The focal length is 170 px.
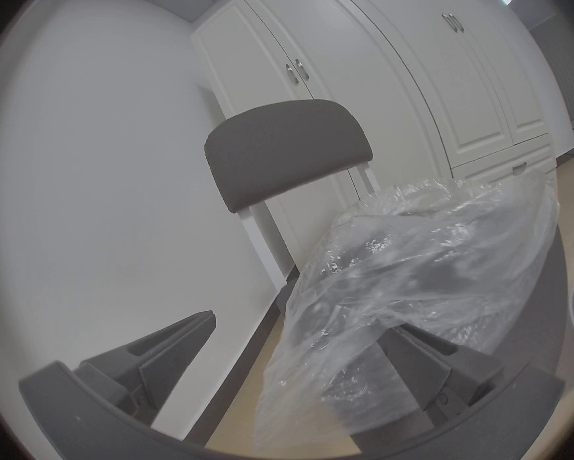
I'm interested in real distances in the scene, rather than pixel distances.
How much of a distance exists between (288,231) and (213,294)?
437mm

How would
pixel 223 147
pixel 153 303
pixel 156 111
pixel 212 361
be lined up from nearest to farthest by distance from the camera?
1. pixel 223 147
2. pixel 153 303
3. pixel 212 361
4. pixel 156 111

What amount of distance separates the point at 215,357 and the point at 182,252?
1.410ft

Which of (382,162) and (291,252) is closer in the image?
(382,162)

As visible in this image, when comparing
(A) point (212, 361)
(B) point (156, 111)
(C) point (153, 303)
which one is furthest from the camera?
(B) point (156, 111)

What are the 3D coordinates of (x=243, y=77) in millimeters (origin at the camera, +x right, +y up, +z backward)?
(-206, 705, -618)

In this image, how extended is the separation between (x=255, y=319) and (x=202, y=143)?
0.995 metres

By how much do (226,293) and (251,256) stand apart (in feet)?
0.891

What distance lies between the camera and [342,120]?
14.85 inches

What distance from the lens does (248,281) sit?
85.3cm

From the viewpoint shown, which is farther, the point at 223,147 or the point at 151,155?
the point at 151,155

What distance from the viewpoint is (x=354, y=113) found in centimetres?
54.4

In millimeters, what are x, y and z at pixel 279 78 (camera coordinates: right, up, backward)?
(-34, 636, -578)

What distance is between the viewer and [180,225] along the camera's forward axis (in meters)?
0.626

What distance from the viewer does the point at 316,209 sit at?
731 mm

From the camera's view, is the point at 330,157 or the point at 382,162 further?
the point at 382,162

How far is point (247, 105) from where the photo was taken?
663mm

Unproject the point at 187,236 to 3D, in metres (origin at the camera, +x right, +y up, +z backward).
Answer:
(-0.404, -0.026, -0.639)

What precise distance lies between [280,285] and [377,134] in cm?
62.2

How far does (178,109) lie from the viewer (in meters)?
0.748

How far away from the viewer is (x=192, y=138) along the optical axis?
803 mm

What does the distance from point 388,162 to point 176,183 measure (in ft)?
2.860

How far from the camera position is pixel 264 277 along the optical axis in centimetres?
96.8
